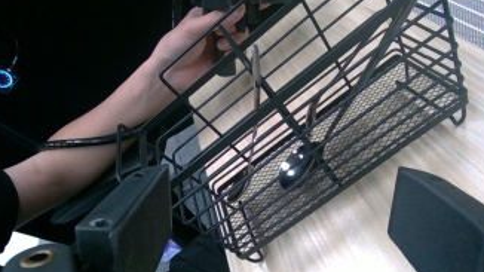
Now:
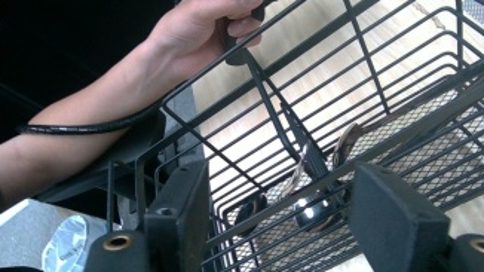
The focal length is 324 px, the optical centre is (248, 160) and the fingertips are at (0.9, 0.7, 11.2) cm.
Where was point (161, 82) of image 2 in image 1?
[163, 93]
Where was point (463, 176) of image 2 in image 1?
[406, 118]
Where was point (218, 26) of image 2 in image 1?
[209, 42]
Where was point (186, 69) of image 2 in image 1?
[184, 80]
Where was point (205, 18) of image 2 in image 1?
[197, 33]
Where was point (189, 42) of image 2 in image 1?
[185, 55]
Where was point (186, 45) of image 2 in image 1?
[182, 58]
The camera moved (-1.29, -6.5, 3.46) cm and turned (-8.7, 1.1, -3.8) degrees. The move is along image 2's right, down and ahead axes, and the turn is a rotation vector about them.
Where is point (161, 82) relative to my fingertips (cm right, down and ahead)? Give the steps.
Same point in image 1: (163, 93)
Lens distortion: small
With the camera's turn undone = (163, 93) rotated by (8.7, -1.1, 3.8) degrees = (159, 33)
Parallax in y = 33 - 82 = -49 px
Pixels from centre = 33 - 160 = -127 px
Depth = (focal length * move down - pixels from centre * move ahead) / parallax = (324 * (-6.5) - (-127) * 3.46) / (-49) = (-2106 - (-439.42)) / (-49) = -1666.58 / (-49) = 34.0 cm
Right of the camera = (x - centre x) * depth / focal length = (161 - 248) * 34.0 / 324 = -9.1 cm
Down from the camera = (y - centre y) * depth / focal length = (82 - 160) * 34.0 / 324 = -8.2 cm
Offset = (right, down, depth) - fingertips = (-9.1, -8.2, 34.0) - (0.9, 0.7, 11.2) = (-10.0, -8.9, 22.8) cm
Would closing now pinch that exact spot? no
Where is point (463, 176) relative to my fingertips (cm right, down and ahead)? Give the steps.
Same point in image 1: (406, 118)
Lens distortion: small
With the camera's turn undone = (406, 118) rotated by (8.7, -1.1, 3.8) degrees = (407, 78)
Parallax in y = 78 - 176 = -98 px
Pixels from centre = 78 - 160 = -82 px
Depth = (focal length * move down - pixels from centre * move ahead) / parallax = (324 * (-6.5) - (-82) * 3.46) / (-98) = (-2106 - (-283.72)) / (-98) = -1822.28 / (-98) = 18.6 cm
Right of the camera = (x - centre x) * depth / focal length = (463 - 248) * 18.6 / 324 = 12.3 cm
Down from the camera = (y - centre y) * depth / focal length = (176 - 160) * 18.6 / 324 = 0.9 cm
Offset = (right, down, depth) - fingertips = (12.3, 0.9, 18.6) - (0.9, 0.7, 11.2) = (11.4, 0.2, 7.4) cm
Would closing now pinch that exact spot? no
